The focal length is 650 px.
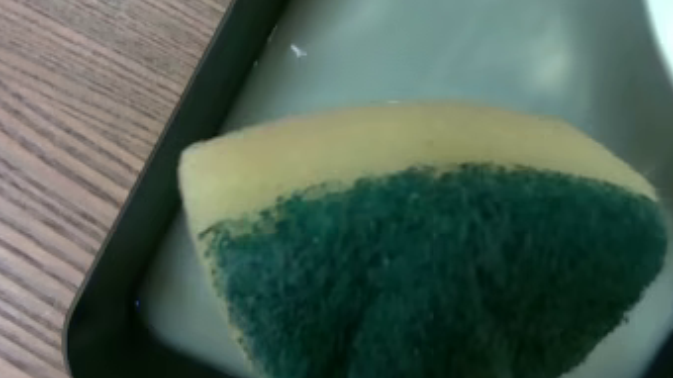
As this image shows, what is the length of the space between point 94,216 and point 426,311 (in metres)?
0.160

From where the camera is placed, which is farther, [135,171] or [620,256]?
[135,171]

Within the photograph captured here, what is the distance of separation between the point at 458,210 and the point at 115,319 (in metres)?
0.152

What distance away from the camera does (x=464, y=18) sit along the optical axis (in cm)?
19.9

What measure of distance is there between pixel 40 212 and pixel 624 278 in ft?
0.595

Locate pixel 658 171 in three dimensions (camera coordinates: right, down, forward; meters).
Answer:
(0.110, -0.006, 0.206)

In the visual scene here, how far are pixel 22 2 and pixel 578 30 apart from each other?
0.166 m

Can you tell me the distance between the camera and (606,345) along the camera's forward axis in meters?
0.214

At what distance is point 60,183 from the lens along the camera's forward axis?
0.208 meters

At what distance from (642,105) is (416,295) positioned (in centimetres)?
16.4

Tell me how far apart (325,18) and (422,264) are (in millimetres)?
139

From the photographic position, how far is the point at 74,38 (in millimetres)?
202

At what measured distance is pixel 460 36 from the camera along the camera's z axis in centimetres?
20.0

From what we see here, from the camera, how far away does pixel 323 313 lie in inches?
2.96

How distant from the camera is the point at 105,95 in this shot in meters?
0.205

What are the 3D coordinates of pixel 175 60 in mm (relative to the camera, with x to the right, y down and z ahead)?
(-47, -38, 203)

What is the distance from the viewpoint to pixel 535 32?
19.9 cm

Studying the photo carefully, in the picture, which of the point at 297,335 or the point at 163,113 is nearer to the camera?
the point at 297,335

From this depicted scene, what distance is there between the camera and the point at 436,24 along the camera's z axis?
199 mm

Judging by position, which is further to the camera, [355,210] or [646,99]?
[646,99]

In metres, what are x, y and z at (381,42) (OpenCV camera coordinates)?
(0.014, -0.045, 0.200)
